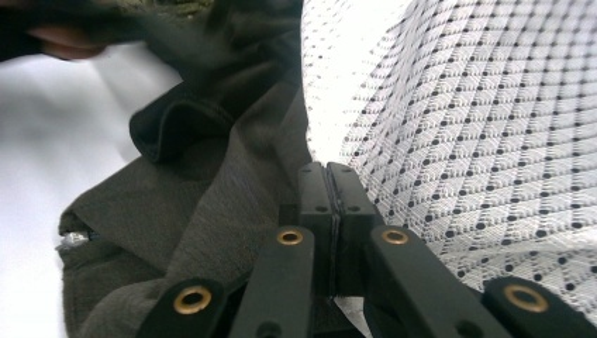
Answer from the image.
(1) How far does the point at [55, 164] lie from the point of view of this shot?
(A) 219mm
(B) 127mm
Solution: A
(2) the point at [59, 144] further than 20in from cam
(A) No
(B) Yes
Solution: A
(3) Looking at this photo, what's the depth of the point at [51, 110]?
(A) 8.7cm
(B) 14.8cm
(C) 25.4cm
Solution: C
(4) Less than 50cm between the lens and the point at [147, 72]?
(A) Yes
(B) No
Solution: A
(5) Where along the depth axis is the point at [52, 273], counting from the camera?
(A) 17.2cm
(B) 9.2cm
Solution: A
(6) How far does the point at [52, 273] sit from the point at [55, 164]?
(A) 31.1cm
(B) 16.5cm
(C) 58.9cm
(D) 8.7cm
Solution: D
